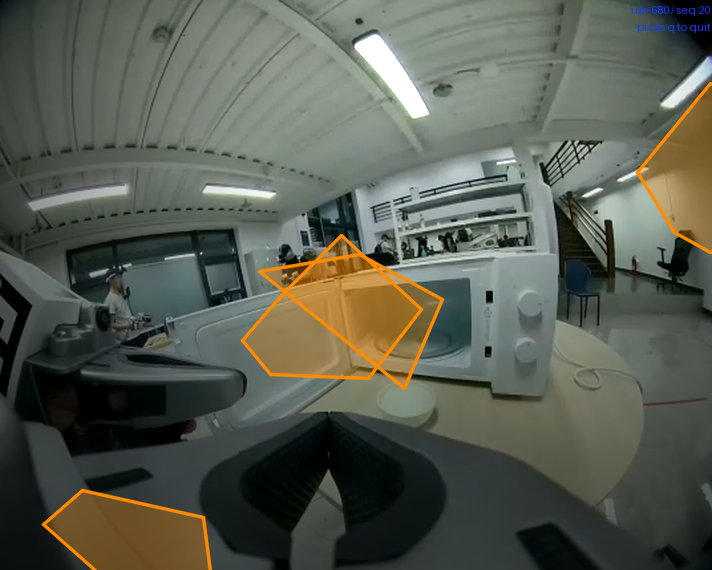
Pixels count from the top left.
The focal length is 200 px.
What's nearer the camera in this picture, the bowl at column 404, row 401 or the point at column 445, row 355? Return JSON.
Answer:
{"result": "bowl at column 404, row 401"}
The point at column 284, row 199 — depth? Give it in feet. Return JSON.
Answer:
{"result_ft": 14.2}
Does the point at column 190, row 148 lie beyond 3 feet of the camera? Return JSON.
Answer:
{"result": true}
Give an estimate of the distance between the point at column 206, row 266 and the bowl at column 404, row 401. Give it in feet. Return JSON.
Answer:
{"result_ft": 15.8}
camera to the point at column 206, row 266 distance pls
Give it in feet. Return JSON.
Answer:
{"result_ft": 12.3}
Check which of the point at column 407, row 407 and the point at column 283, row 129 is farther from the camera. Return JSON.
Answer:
{"result": "point at column 283, row 129"}
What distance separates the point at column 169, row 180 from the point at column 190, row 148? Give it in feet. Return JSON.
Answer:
{"result_ft": 2.7}
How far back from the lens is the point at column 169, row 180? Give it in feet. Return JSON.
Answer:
{"result_ft": 6.8}
